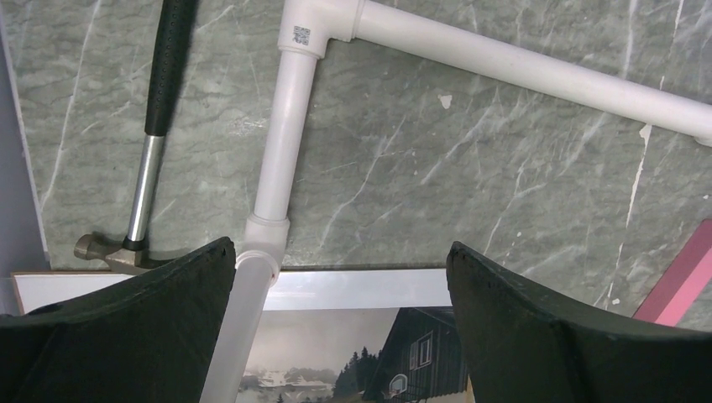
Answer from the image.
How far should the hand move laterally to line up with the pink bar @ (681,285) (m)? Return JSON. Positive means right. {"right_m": 0.301}
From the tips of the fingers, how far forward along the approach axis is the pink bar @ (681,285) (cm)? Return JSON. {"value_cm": 7.0}
